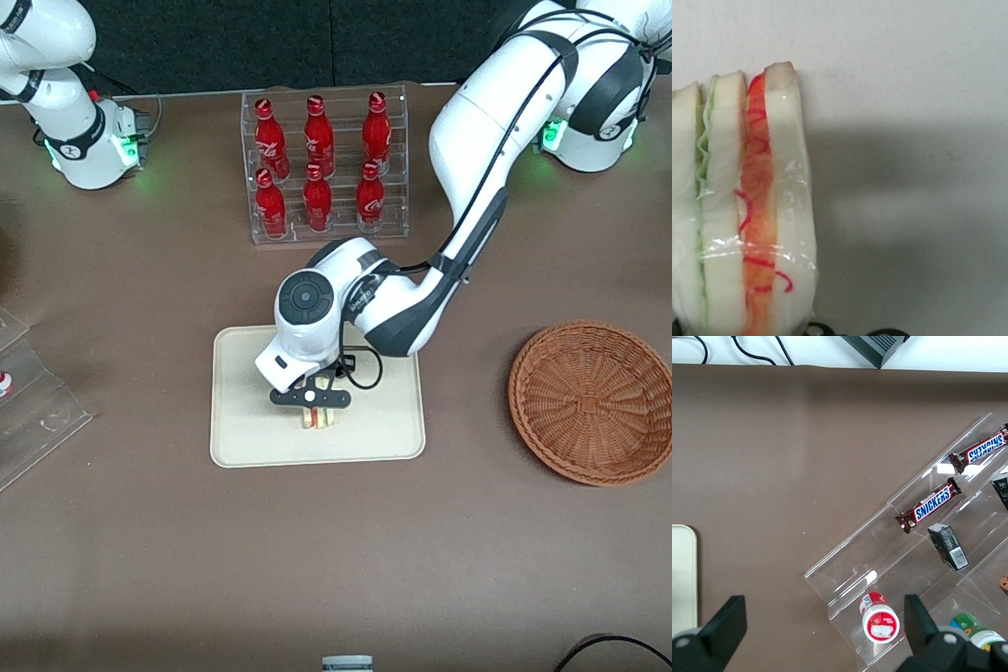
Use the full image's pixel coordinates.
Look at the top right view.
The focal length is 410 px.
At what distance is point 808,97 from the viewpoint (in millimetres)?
177

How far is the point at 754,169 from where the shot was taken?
0.420ft

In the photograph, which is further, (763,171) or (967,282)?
(967,282)

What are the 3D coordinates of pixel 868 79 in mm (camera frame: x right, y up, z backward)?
(12, 38, -180)

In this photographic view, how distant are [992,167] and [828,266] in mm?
88

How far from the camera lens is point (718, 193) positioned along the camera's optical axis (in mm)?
125

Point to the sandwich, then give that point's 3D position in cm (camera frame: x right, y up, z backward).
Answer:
[742, 225], at (-2.9, -1.7, -12.0)

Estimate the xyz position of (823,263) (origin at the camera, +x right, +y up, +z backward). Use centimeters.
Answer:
(-0.8, -4.5, -19.3)

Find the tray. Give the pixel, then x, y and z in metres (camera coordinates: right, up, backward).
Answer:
(967,67), at (0.054, 0.044, -0.186)

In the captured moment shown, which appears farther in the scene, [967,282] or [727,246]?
[967,282]

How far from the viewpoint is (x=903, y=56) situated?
0.180 meters

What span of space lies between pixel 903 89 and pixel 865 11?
0.037 metres

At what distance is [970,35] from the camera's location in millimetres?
184

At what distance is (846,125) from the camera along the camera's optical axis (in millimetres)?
182

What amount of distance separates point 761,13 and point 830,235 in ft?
0.336

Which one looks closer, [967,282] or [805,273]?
[805,273]

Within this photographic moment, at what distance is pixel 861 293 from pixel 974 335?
63 mm

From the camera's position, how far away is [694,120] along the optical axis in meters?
0.140

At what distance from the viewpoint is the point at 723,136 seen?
0.134m
